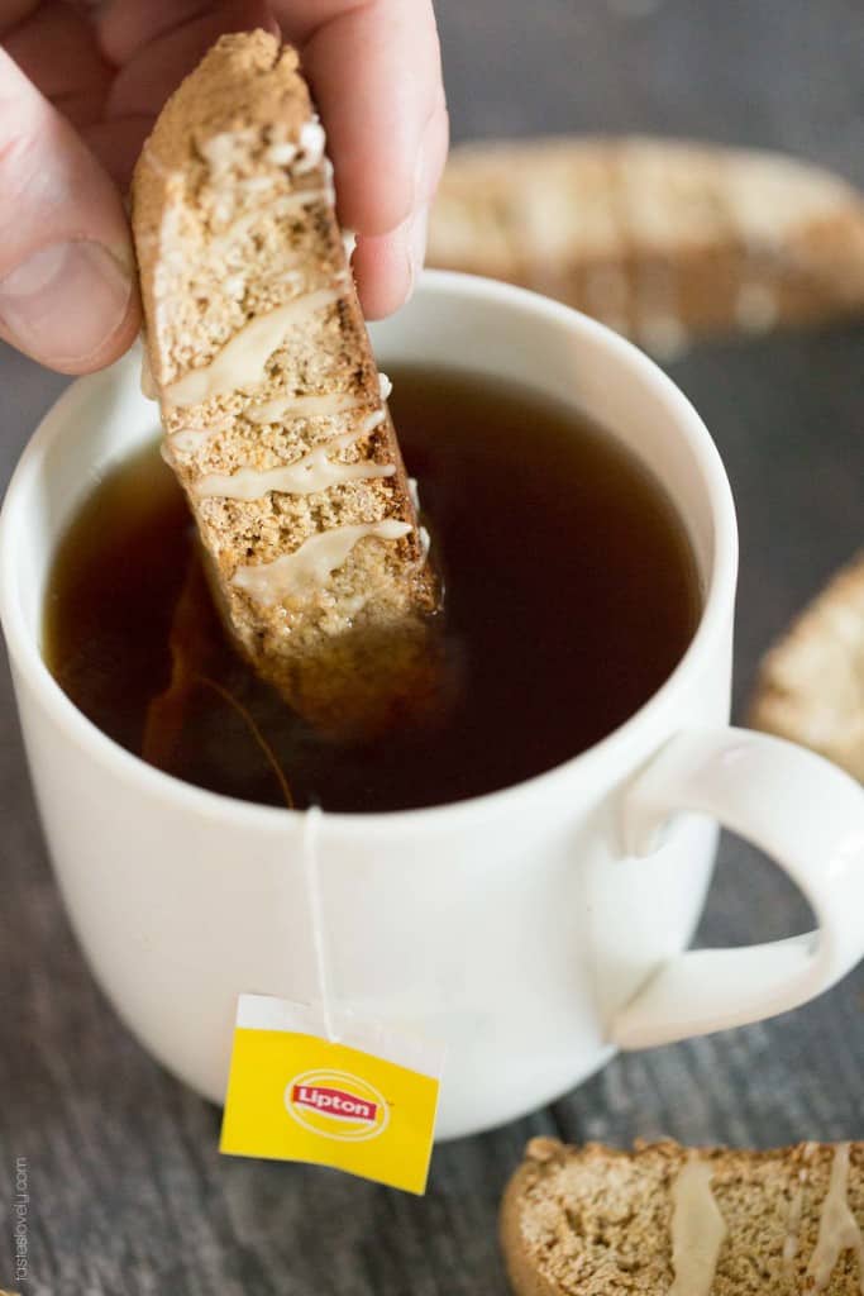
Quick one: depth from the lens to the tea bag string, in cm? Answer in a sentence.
From where the picture was taken, the tea bag string is about 29.7 cm away.
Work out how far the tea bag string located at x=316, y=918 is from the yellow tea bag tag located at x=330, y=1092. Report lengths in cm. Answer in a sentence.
The yellow tea bag tag located at x=330, y=1092 lies at a distance from the tea bag string located at x=316, y=918 of about 3.5 cm.
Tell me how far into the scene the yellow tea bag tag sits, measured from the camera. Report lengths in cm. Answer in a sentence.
Relative to the camera, the yellow tea bag tag sits at a depth of 32.0 cm.
